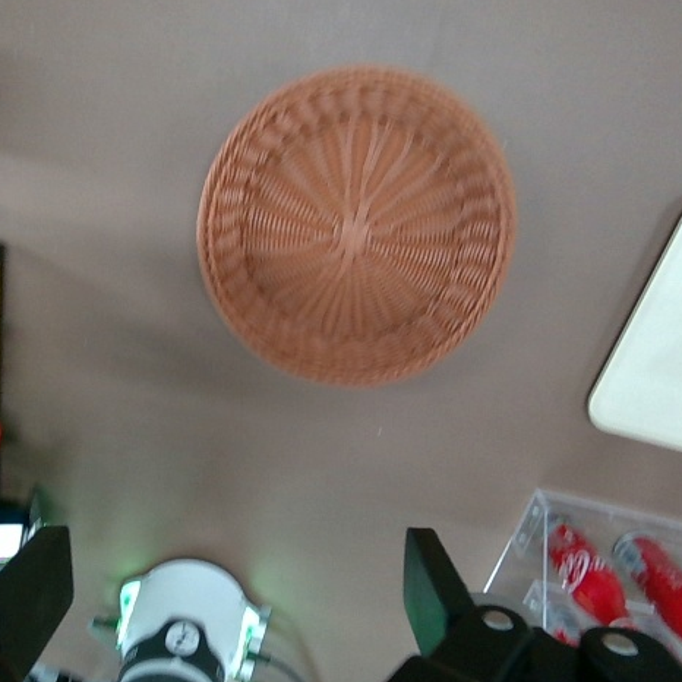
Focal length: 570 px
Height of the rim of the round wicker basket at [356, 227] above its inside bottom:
4.8 centimetres
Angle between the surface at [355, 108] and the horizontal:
52°
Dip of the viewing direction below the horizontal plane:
70°
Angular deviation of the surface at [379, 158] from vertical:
88°
